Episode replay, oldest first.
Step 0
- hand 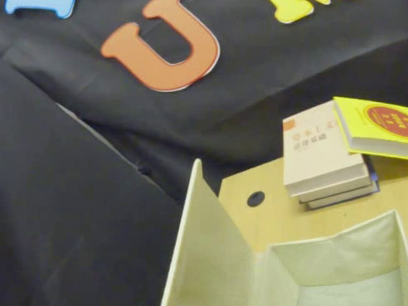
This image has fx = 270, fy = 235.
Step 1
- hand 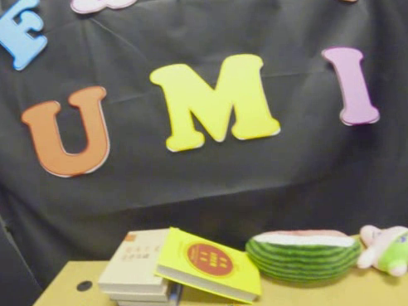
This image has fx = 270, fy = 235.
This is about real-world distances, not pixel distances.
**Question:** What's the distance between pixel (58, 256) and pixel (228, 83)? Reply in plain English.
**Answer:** About 95.1 centimeters, straight-line.

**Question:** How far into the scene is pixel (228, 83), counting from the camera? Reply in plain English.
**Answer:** About 77.9 centimeters.

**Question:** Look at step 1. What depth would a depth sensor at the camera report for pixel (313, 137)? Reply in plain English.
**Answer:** Around 79.5 centimeters.

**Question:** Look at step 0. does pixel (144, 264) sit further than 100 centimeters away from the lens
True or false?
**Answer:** false

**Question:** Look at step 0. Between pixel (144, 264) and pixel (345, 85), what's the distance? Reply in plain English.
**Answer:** That's roughly 91.2 centimeters.

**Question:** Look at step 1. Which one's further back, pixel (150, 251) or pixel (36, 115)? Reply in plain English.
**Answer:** Pixel (36, 115) is further away.

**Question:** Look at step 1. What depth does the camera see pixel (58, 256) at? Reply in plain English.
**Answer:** 86.2 centimeters, roughly.

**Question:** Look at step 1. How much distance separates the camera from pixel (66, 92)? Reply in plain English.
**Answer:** 76.9 centimeters.

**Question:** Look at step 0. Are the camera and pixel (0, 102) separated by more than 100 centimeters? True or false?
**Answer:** false

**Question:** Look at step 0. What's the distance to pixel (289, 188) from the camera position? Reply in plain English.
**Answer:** I'd say 52.3 centimeters.

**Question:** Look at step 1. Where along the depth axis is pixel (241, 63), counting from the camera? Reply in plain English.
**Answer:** 77.0 centimeters, roughly.

